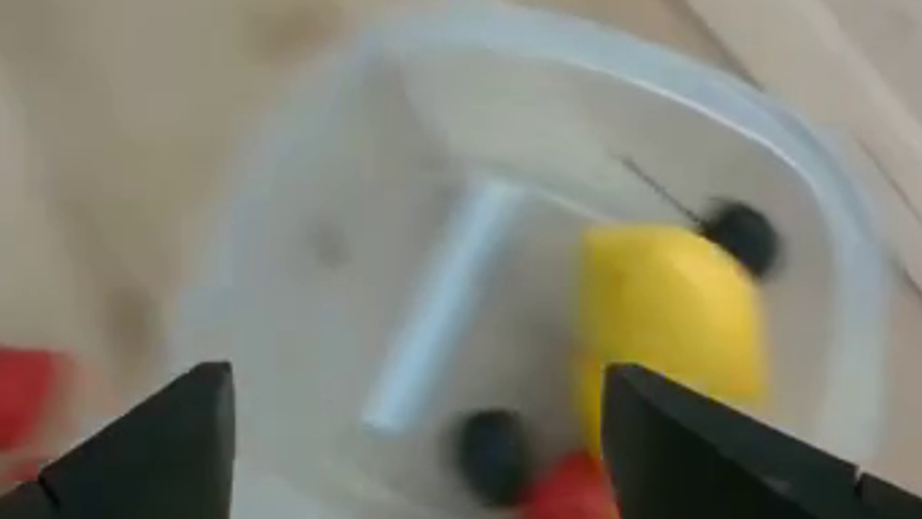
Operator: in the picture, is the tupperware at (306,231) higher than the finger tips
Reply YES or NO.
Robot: YES.
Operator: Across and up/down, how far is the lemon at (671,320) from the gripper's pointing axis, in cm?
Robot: The in-plane displacement from the gripper axis to the lemon at (671,320) amounts to 7 centimeters right and 4 centimeters down.
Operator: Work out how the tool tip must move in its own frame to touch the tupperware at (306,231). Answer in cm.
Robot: You'd move 3 centimeters left, 4 centimeters down and 17 centimeters forward.
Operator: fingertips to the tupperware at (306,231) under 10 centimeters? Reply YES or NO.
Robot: NO
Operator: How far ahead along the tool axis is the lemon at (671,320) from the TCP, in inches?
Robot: Around 4 inches forward.
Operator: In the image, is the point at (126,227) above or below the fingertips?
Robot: The point at (126,227) appears above the fingertips in the image.
